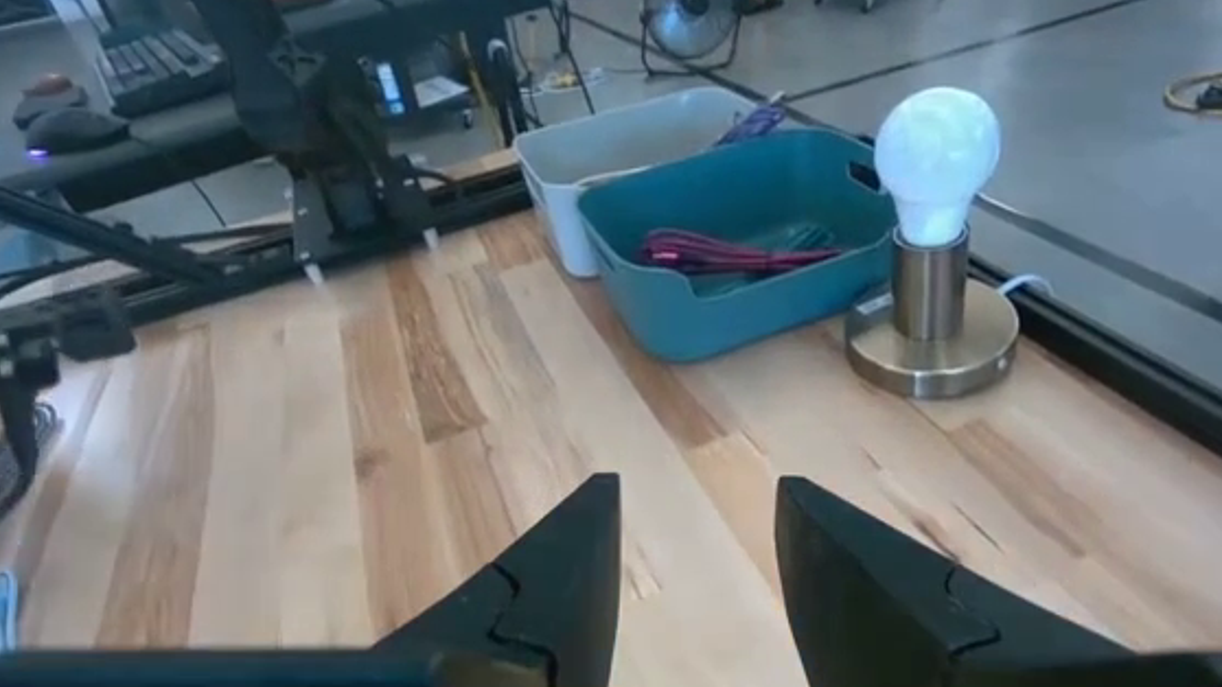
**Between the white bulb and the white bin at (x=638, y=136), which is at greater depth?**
white bin

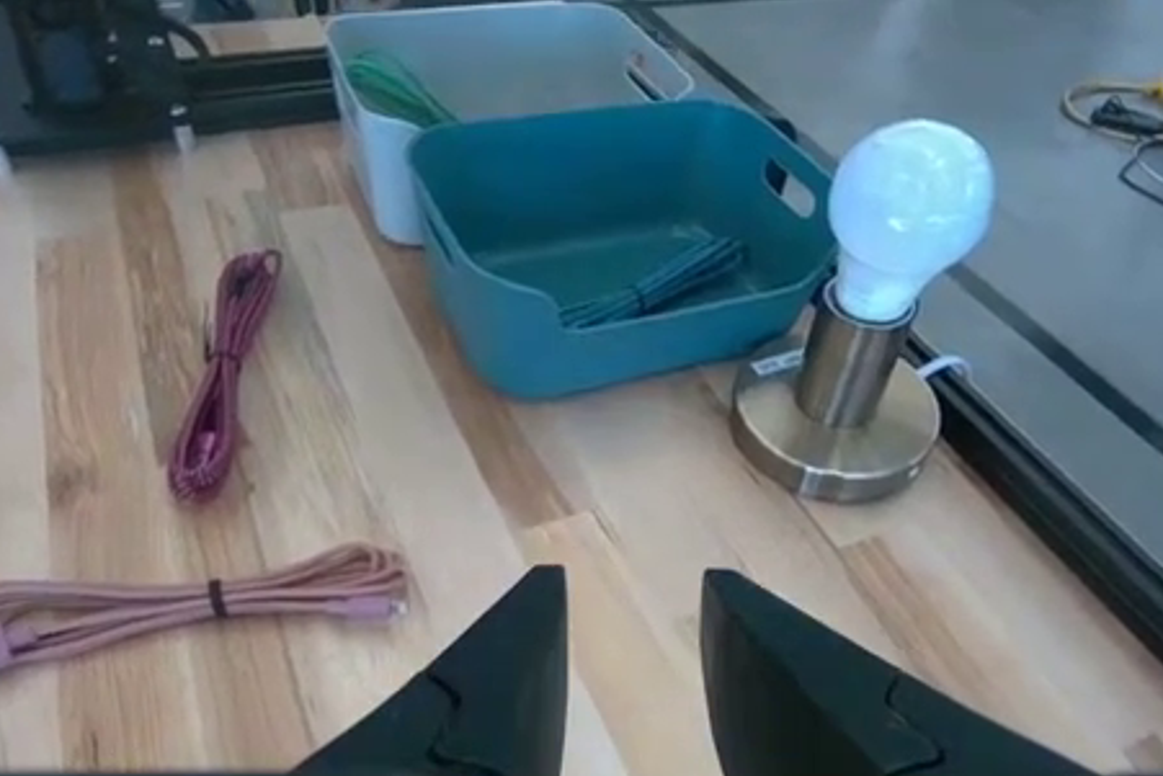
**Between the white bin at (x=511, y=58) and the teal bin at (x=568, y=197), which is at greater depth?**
white bin

